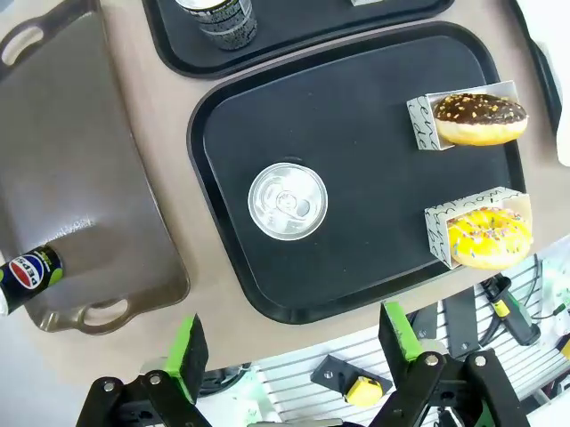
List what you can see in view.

I can see trays, drink cans, two donuts in paper holders, a patterned cup, black and green gripper fingers, and some cables and hardware.

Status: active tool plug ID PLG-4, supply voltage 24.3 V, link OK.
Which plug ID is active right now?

The active plug ID is PLG-4.

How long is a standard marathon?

About 42.2 km

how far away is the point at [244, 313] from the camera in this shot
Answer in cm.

35.3cm

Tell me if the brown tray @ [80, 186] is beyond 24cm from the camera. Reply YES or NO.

YES

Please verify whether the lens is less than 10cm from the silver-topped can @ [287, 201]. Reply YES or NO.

NO

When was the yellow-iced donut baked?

I can't tell from the photo when it was baked.

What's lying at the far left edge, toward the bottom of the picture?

It's a dark Pepsi can lying on its side.

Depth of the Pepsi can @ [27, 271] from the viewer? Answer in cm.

27.9cm

